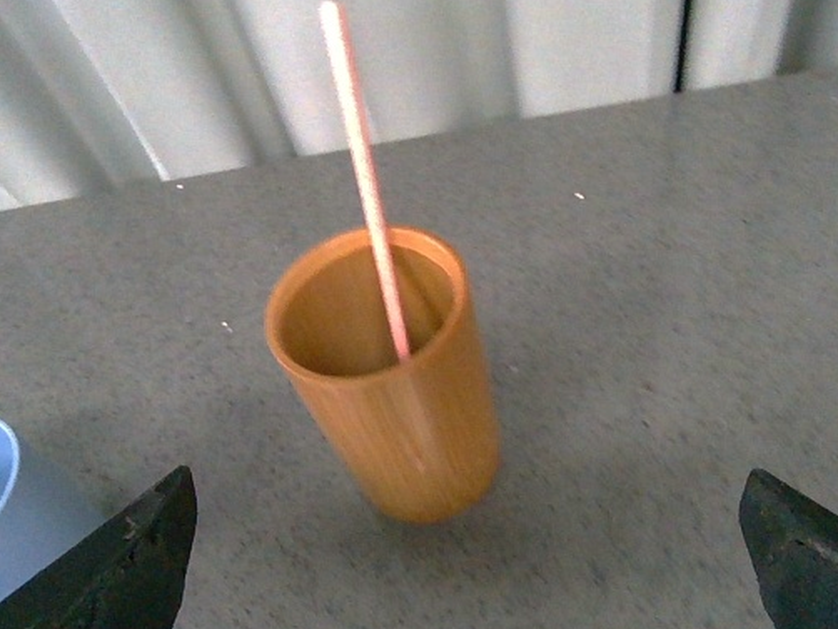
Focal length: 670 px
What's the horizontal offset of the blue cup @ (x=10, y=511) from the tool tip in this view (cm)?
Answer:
left: 16 centimetres
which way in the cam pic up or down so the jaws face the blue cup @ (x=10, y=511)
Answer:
down
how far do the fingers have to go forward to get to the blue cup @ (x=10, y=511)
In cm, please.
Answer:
~12 centimetres
